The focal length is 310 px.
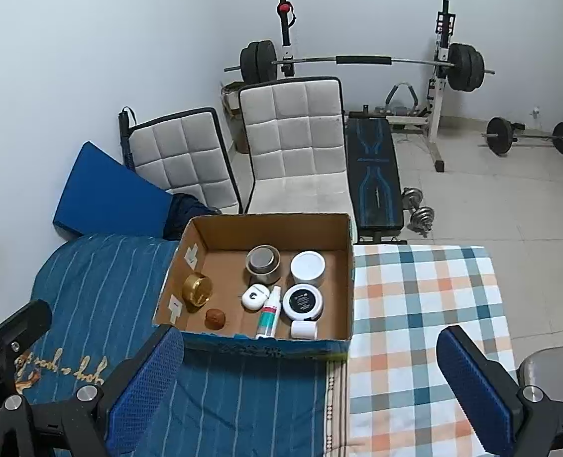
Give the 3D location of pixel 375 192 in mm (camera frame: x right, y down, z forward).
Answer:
(490, -193, 1555)

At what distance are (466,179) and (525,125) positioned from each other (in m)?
1.059

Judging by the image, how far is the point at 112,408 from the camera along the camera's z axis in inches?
2.47

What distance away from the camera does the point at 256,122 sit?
45.08 inches

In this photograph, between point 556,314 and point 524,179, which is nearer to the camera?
point 556,314

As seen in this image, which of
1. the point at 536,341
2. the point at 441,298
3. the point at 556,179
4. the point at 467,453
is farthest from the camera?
the point at 556,179

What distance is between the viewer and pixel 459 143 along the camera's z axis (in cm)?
196.7

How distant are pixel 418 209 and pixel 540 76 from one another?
1.708 meters

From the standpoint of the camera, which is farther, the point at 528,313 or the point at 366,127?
the point at 366,127

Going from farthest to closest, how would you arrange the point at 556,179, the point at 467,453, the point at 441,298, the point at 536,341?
the point at 556,179, the point at 536,341, the point at 441,298, the point at 467,453

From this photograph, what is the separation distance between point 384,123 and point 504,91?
112.0 centimetres

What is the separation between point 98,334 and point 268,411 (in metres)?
0.423

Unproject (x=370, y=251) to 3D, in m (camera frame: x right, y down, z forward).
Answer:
(0.186, 0.049, 0.629)

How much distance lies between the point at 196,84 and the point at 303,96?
0.849m

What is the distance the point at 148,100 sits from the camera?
1.187 meters

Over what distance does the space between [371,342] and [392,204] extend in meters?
1.131

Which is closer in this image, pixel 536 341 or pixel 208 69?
pixel 536 341

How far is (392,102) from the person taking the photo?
1.997 metres

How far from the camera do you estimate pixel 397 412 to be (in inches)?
16.19

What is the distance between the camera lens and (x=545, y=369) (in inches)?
22.37

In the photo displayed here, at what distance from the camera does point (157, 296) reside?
63.2 centimetres

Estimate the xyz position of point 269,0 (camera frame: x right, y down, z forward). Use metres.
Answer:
(-0.119, -1.522, 1.641)

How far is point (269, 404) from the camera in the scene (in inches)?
18.09
